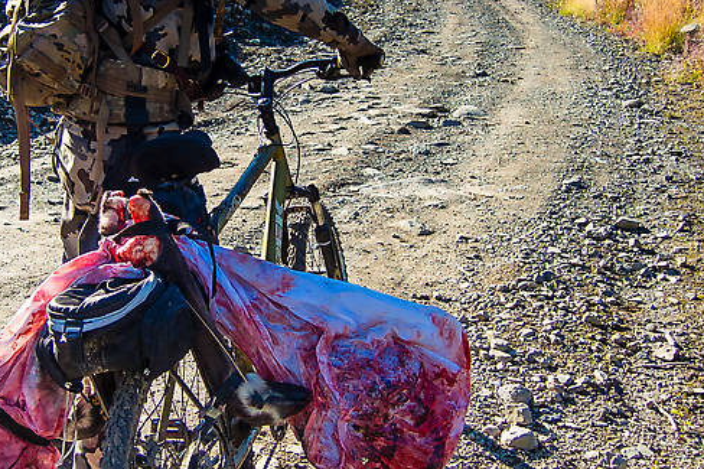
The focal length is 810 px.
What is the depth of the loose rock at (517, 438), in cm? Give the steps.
Endpoints: (500, 435), (538, 443)
Actual size ≈ 15.9 cm
Size in the image = √((538 − 500)² + (443 − 435)²) = 39 px
Distance = focal length × actual size ÷ size in the image = 810 × 15.9 ÷ 39 = 330.2 cm
